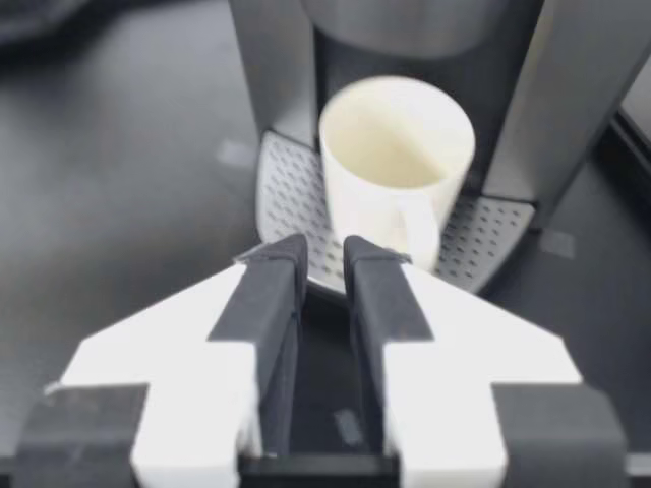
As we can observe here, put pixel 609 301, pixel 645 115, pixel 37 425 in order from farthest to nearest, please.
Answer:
pixel 645 115
pixel 609 301
pixel 37 425

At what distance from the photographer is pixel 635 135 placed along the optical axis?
471 mm

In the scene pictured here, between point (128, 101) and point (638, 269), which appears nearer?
point (638, 269)

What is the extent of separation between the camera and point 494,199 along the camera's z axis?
0.42 meters

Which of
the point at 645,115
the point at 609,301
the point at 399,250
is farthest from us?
the point at 645,115

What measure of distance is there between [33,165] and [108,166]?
0.06m

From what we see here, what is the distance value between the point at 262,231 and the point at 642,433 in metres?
0.25

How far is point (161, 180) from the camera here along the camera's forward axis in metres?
0.47

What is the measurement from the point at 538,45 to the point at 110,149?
1.032 feet

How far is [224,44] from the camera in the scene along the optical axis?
21.46 inches

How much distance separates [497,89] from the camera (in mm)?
359

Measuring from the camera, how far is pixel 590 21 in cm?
29.9

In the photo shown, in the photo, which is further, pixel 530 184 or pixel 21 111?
pixel 21 111

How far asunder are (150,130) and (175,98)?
38 millimetres

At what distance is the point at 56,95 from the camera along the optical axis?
51.3cm

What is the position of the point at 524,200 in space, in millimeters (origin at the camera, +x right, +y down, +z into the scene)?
(130, -34, 417)

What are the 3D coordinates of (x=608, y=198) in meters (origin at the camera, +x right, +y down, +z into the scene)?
(0.204, -0.039, 0.462)

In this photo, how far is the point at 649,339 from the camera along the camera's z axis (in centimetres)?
40.3

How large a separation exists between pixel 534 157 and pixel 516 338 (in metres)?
0.33

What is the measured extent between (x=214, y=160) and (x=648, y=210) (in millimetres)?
313

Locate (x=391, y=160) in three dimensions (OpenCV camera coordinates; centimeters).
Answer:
(4.3, -5.8, 40.4)

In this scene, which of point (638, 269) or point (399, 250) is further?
point (638, 269)

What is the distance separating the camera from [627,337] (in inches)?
15.90
